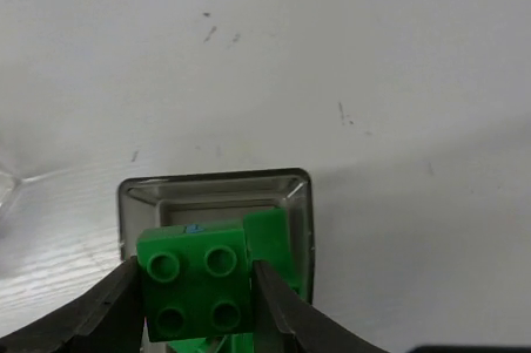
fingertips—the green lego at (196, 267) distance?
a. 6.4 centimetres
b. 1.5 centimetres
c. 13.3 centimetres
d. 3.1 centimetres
b
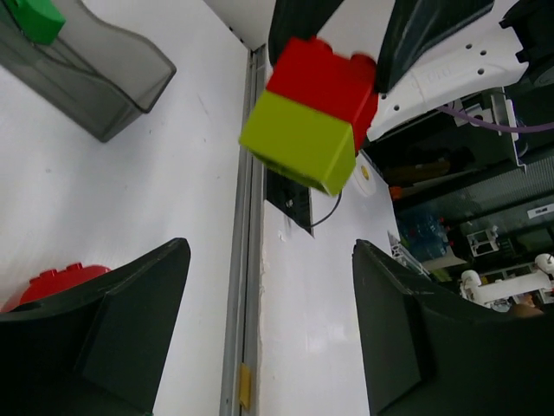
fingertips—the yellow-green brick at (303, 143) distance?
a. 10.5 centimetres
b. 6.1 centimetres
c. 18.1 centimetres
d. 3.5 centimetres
b
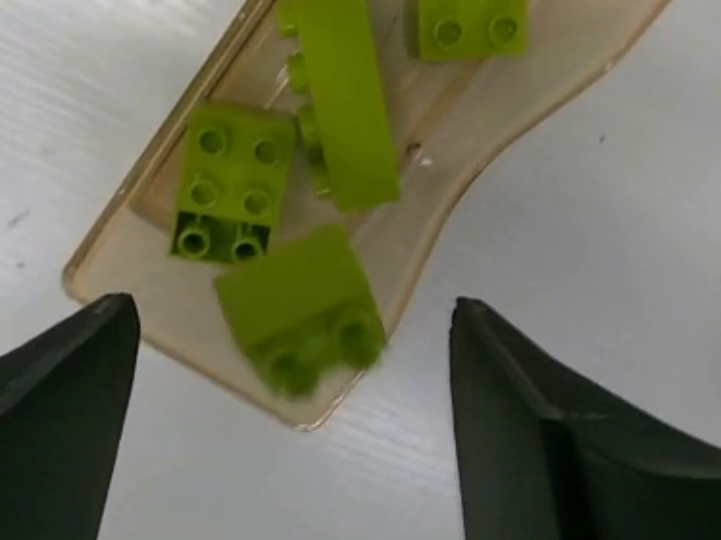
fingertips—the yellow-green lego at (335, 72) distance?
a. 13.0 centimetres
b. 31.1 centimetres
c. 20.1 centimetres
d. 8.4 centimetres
d
